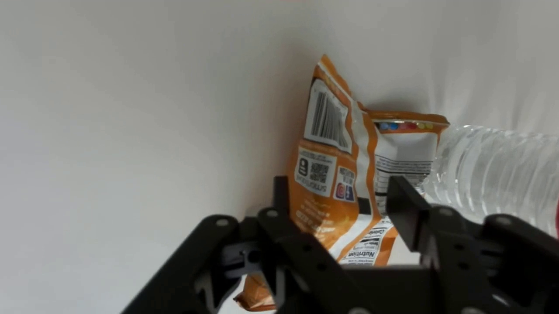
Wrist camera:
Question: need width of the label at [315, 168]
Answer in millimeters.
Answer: 20 millimeters, roughly.

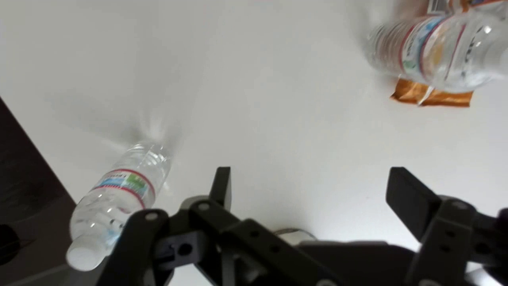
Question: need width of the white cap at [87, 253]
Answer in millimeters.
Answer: 28 millimeters, roughly.

